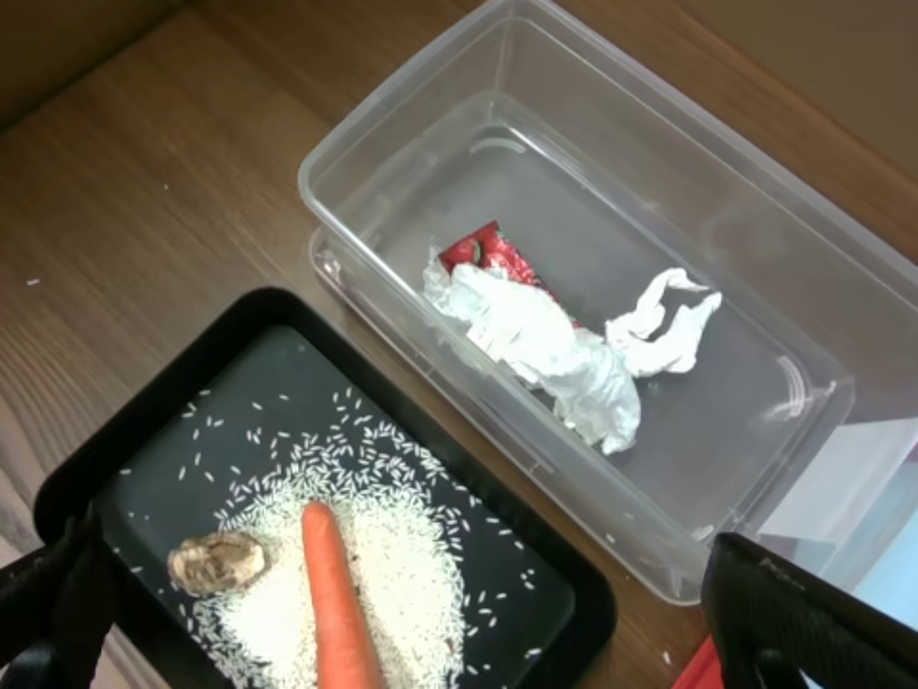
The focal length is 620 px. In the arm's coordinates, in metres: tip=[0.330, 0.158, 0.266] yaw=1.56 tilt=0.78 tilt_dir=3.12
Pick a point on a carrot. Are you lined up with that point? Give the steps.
Carrot: at (333, 580)
Going straight down, the gripper lands at: (395, 555)
Gap right in the image ≈ -0.033 m
Gap up in the image ≈ -0.013 m
Image right, in the arm's axes = (cos(yaw), sin(yaw)) = (cos(1.56), sin(1.56)) = (0.011, 1.000)
Image up, in the arm's axes = (-sin(yaw), cos(yaw)) = (-1.000, 0.011)
Move = gap right × image right + gap up × image up = -0.033 × (0.011, 1.000) + (-0.013) × (-1.000, 0.011) = (0.013, -0.033) m
Goal = tip + move = (0.330, 0.158) + (0.013, -0.033) = (0.343, 0.125) m
Length of the move = √(0.013² + (-0.033)²) = 0.035 m
Lined up (within 0.02 m)? 0.035 ≥ 0.02, so no
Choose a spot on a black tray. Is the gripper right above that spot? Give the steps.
Black tray: at (268, 353)
Going straight down, the gripper lands at: (395, 555)
Gap right in the image ≈ -0.082 m
Gap up in the image ≈ 0.120 m
Image right, in the arm's axes = (cos(yaw), sin(yaw)) = (cos(1.56), sin(1.56)) = (0.011, 1.000)
Image up, in the arm's axes = (-sin(yaw), cos(yaw)) = (-1.000, 0.011)
Move = gap right × image right + gap up × image up = -0.082 × (0.011, 1.000) + 0.120 × (-1.000, 0.011) = (-0.121, -0.081) m
Goal = tip + move = (0.330, 0.158) + (-0.121, -0.081) = (0.209, 0.077) m
Length of the move = √((-0.121)² + (-0.081)²) = 0.146 m
Lined up (within 0.02 m)? 0.146 ≥ 0.02, so no
